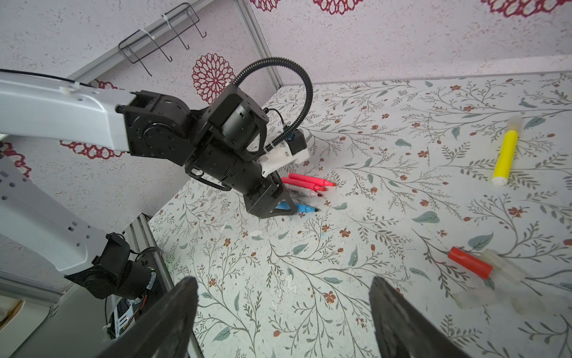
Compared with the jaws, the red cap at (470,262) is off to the right.
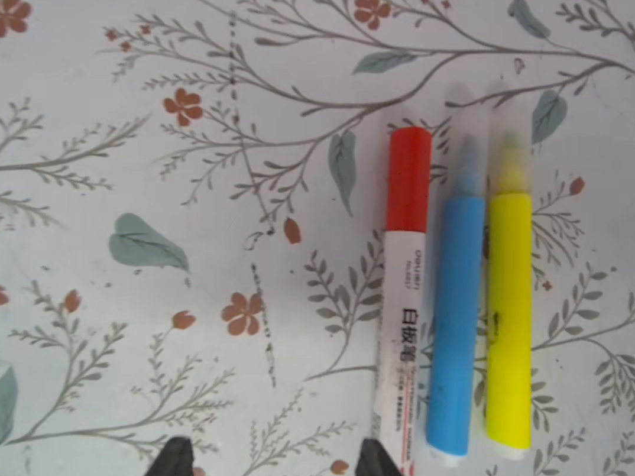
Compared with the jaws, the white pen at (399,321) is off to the right.
